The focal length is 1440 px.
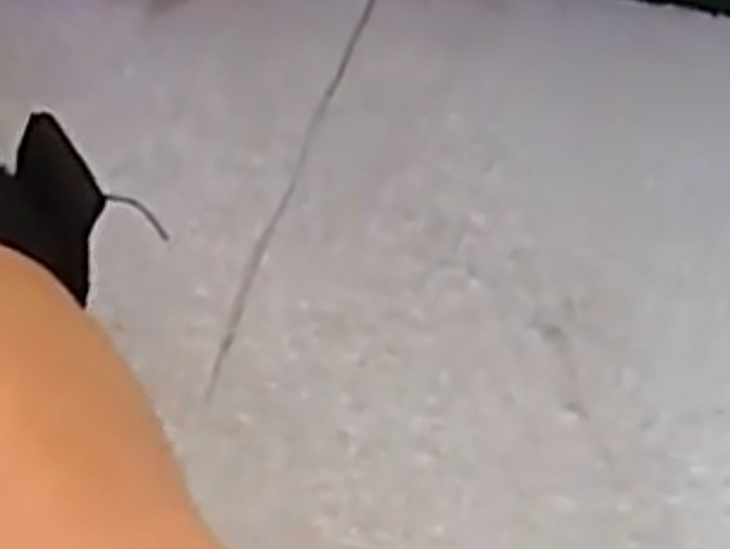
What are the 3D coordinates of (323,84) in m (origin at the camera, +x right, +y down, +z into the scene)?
(-0.008, -0.038, 0.285)

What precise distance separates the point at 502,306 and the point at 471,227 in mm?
17

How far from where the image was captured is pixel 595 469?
0.247m

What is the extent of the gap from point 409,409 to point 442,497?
0.055 ft

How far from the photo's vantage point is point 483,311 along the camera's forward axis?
260 mm

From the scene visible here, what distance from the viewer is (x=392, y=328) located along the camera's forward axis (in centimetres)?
25.9

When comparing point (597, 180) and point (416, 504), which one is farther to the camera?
point (597, 180)

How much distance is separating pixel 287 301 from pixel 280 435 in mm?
25

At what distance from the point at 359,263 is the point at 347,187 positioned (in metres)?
0.016

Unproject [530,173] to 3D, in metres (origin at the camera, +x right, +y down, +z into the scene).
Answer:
(0.032, -0.019, 0.273)

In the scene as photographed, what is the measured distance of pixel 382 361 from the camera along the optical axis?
0.841 ft

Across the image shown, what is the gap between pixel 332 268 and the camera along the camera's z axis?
0.265 meters

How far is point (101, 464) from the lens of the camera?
19.5 cm

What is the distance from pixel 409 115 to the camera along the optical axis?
28.0cm

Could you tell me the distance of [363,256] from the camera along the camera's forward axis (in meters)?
0.265

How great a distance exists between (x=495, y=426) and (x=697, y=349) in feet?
0.127

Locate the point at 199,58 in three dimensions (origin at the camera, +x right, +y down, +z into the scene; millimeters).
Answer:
(-33, -43, 289)

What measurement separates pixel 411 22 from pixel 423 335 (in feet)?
0.236

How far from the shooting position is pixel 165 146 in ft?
0.902

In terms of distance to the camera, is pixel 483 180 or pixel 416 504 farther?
pixel 483 180

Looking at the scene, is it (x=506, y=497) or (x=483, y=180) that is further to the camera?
(x=483, y=180)
